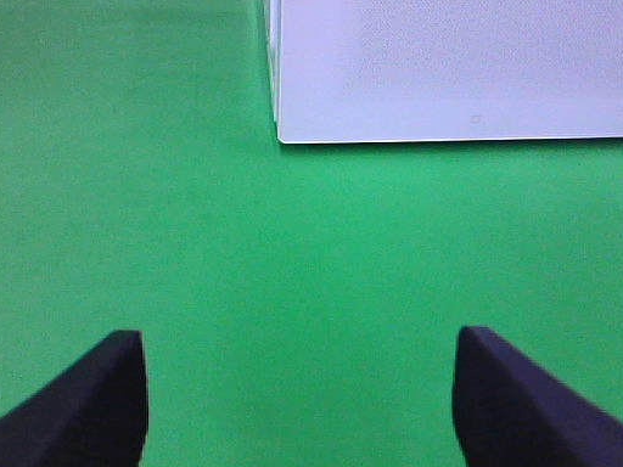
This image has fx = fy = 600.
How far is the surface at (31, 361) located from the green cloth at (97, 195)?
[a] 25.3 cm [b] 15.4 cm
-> [b] 15.4 cm
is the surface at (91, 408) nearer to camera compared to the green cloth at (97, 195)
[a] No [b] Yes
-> [b] Yes
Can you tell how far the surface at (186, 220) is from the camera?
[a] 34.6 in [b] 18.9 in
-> [b] 18.9 in
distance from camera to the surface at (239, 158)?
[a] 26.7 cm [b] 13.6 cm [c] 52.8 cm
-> [c] 52.8 cm
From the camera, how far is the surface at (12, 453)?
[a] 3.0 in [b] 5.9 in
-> [a] 3.0 in
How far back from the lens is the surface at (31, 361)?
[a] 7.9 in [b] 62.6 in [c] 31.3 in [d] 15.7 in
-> [d] 15.7 in
